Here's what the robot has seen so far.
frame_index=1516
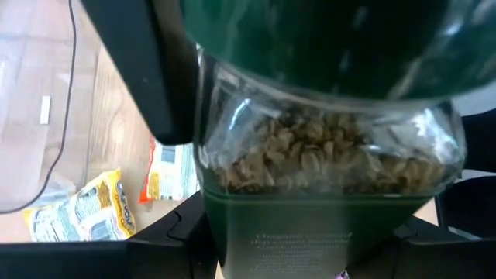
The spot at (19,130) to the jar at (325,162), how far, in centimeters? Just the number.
42.3
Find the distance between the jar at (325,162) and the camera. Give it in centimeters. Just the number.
5.0
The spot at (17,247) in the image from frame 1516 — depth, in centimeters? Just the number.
3.6
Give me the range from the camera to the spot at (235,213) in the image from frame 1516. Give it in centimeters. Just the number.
5.5
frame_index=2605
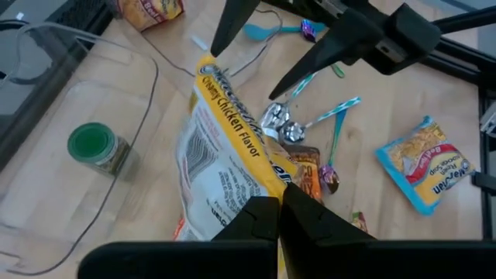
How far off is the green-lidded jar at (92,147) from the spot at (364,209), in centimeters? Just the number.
38.4
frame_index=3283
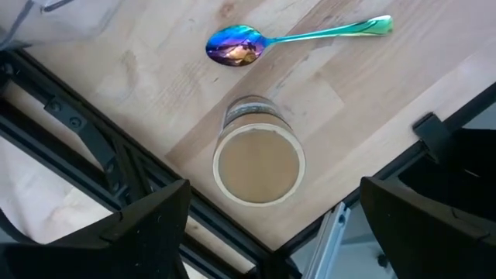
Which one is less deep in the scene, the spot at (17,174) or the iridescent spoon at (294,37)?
iridescent spoon at (294,37)
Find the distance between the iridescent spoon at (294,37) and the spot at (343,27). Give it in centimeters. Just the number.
4.5
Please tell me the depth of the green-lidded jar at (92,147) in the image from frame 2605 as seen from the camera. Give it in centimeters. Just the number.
25.7
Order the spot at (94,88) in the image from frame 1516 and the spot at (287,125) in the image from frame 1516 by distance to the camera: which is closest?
spot at (287,125) in the image from frame 1516
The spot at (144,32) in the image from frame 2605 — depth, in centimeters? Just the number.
44.0
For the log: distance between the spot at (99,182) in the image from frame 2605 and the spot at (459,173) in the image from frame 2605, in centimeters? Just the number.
55.2
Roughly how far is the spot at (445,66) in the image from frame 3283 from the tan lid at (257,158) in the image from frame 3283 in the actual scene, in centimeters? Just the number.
22.5
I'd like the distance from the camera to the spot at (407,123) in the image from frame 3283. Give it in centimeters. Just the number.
26.5
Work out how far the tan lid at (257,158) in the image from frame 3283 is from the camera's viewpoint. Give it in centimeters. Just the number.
15.4
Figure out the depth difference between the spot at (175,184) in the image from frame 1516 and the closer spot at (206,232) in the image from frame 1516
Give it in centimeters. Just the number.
24.5
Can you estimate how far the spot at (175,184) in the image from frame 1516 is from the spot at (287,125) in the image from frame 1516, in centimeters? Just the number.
29.3
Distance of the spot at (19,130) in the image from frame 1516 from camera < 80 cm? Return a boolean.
True
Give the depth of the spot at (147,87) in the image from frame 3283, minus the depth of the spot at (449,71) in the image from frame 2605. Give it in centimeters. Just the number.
-27.1
